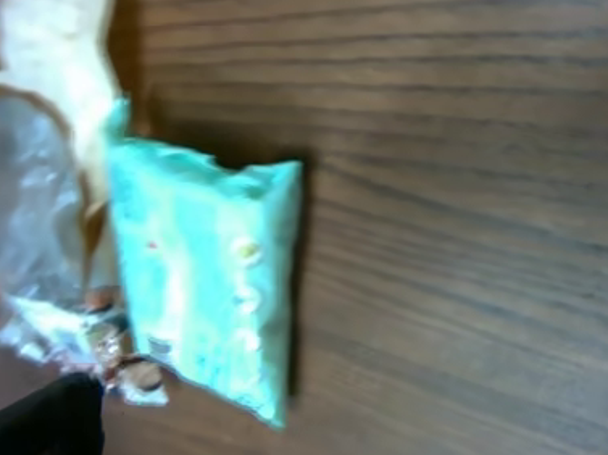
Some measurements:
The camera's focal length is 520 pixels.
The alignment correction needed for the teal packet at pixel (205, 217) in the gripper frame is 5 cm to the left and 0 cm up.
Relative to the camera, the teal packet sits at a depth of 16 cm.
